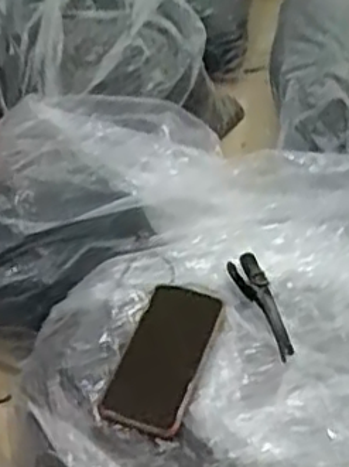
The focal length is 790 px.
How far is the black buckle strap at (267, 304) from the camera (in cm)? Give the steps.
Edges: (239, 259), (293, 353)
True span across the view ≈ 11.1 cm
Span in the image = √((293 − 239)² + (353 − 259)²) = 108 px
Distance from the camera = focal length × true span / span in the image = 790 × 11.1 / 108 = 81.2 cm
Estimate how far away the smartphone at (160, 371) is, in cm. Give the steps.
Edges: (190, 288), (134, 428)
True span across the view ≈ 14.4 cm
Span in the image = √((190 − 134)² + (428 − 288)²) = 151 px
Distance from the camera = focal length × true span / span in the image = 790 × 14.4 / 151 = 75.3 cm
